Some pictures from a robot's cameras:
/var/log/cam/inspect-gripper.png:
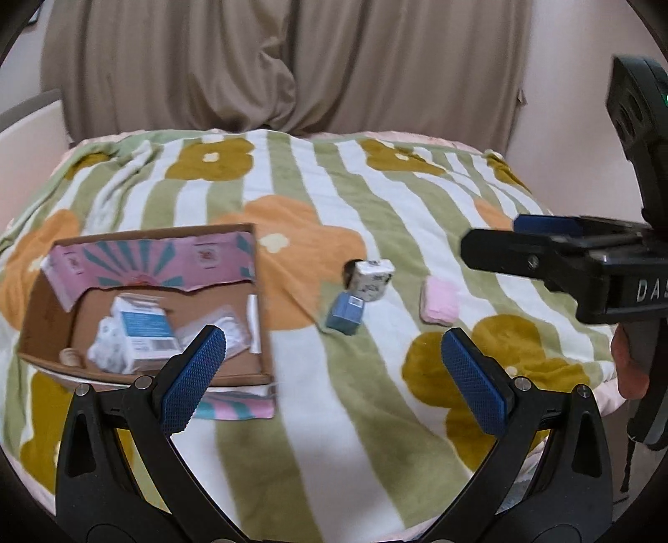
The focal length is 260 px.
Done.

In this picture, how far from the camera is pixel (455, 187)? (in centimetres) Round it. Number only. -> 53
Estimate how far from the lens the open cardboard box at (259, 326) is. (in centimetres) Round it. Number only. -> 20
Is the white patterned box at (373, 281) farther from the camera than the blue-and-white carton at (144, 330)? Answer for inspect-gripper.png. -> yes
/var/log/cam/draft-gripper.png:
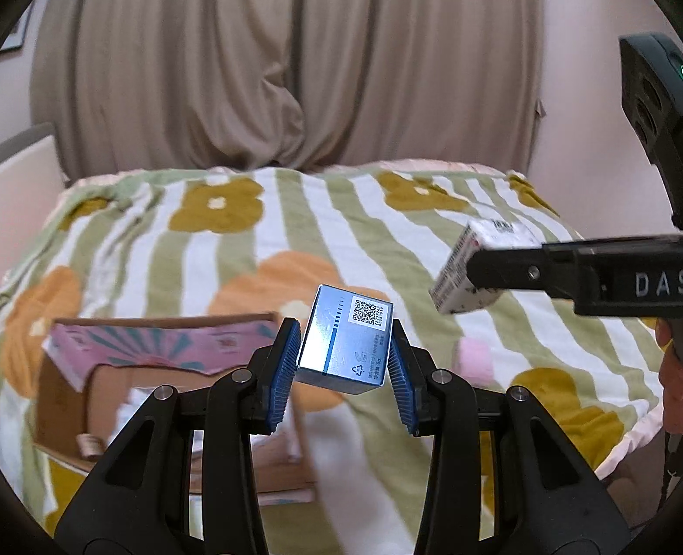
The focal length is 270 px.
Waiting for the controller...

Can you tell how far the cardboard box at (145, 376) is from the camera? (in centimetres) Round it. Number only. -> 27
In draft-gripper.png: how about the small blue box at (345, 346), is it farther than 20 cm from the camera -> no
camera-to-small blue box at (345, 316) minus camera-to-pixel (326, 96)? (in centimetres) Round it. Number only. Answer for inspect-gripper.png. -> -49
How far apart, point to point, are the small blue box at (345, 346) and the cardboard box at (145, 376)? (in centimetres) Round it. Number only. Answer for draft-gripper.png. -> 33
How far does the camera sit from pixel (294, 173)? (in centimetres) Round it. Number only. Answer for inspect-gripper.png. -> 60
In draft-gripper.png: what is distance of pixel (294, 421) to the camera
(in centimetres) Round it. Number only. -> 20
